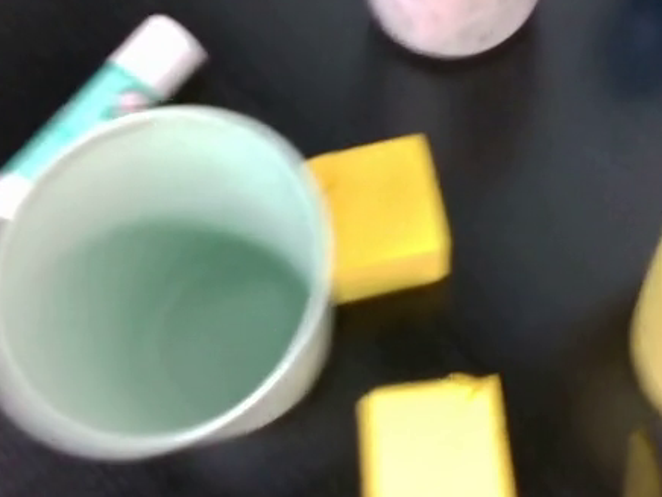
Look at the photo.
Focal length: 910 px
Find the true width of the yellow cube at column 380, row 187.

3.4 centimeters

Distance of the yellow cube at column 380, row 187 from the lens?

28.2 centimeters

